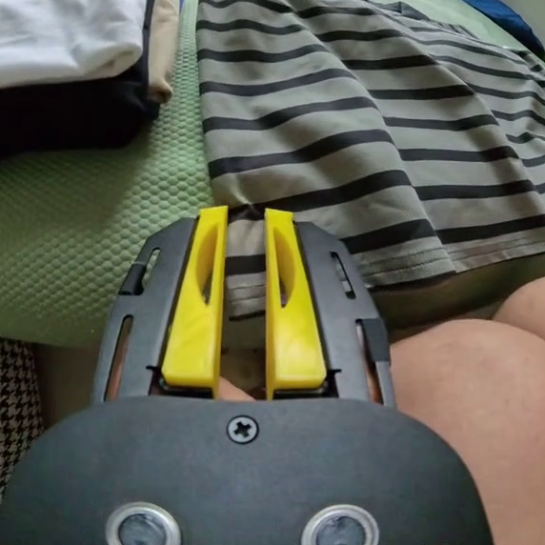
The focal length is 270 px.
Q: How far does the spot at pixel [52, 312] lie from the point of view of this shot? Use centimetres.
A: 17
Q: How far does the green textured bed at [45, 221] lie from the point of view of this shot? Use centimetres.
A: 16
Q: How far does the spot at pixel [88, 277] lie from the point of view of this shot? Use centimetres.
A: 17
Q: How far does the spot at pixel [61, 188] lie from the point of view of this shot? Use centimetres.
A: 17
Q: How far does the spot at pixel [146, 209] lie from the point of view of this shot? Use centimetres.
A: 18
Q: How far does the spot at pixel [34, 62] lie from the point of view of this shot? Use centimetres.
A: 10
